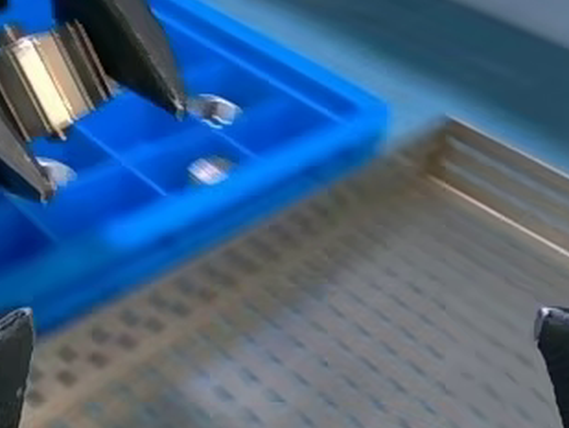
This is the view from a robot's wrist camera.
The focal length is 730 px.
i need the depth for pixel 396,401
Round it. 30 centimeters
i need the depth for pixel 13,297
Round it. 24 centimeters
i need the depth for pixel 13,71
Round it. 17 centimeters
